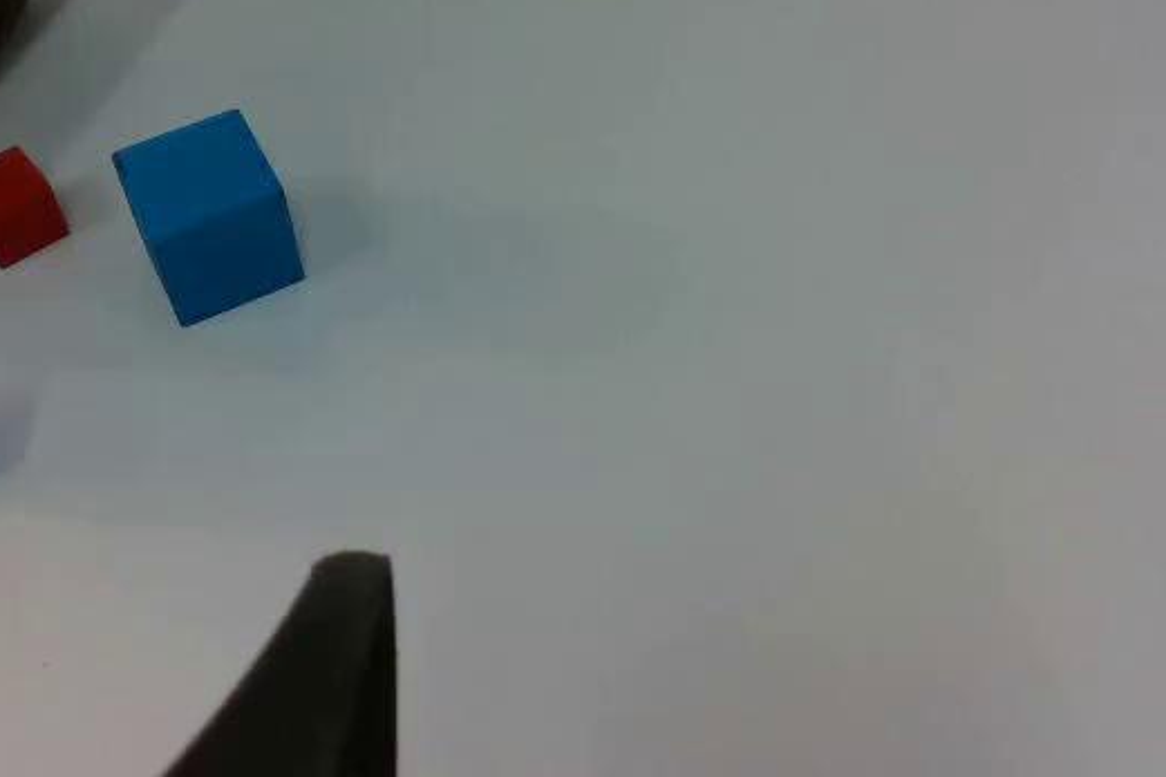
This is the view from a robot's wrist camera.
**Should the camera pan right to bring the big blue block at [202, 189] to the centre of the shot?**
No.

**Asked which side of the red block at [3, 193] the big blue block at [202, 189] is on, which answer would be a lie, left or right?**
Left.

